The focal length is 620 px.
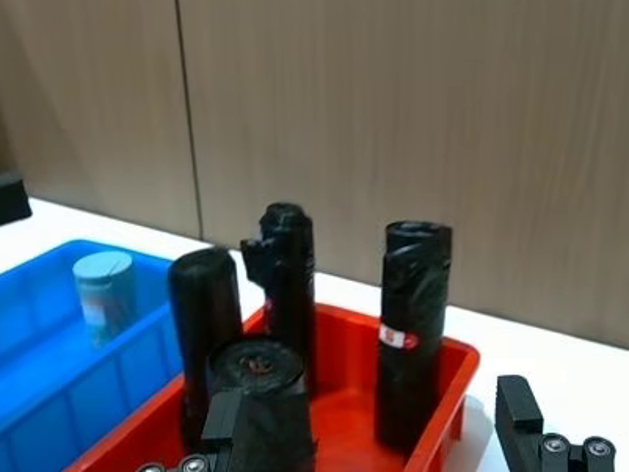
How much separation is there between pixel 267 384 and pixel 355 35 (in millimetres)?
400

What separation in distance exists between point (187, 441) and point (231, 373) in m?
0.16

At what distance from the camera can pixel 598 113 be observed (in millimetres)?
491

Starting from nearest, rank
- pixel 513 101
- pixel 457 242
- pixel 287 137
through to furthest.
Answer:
pixel 513 101, pixel 457 242, pixel 287 137

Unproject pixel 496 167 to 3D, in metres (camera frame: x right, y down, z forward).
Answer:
(0.167, -0.063, 0.554)

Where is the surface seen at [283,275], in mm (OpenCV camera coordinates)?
(-22, 28, 449)

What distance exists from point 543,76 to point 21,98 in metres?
0.68

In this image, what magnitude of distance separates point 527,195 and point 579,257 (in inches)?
2.92

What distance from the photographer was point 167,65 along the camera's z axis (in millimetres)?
704

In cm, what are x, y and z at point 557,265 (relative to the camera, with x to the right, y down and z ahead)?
(22.7, 2.8, 56.3)

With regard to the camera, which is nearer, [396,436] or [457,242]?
[396,436]

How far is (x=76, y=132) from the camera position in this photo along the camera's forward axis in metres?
0.82

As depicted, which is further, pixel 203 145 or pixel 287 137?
pixel 203 145

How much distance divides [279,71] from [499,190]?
25.3 cm

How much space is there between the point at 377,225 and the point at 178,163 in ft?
0.87

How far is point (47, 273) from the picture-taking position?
23.53 inches

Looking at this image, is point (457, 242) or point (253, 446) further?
point (457, 242)

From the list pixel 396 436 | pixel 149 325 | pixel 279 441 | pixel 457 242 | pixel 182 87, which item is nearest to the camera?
pixel 279 441

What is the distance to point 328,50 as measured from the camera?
23.43 inches

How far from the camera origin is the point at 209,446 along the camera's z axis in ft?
0.48

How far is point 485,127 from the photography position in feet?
1.79

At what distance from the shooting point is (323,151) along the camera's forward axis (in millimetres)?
644

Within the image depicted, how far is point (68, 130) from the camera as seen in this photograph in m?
0.83
